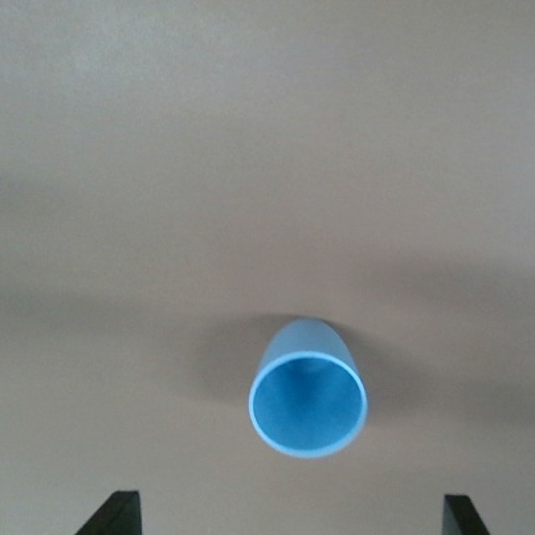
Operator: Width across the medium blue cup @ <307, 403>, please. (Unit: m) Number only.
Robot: 0.079
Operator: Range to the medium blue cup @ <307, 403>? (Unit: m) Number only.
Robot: 0.403
